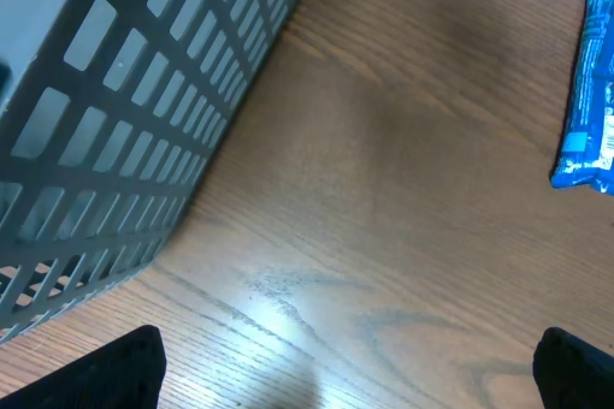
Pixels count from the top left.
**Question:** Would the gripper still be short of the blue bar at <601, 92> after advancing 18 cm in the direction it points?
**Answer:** yes

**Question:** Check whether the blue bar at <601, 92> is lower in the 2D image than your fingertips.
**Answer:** no

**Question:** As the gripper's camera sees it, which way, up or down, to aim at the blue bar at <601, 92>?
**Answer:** up

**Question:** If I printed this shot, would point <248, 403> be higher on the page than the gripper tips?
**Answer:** no

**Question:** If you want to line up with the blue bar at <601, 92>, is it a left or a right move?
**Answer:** right

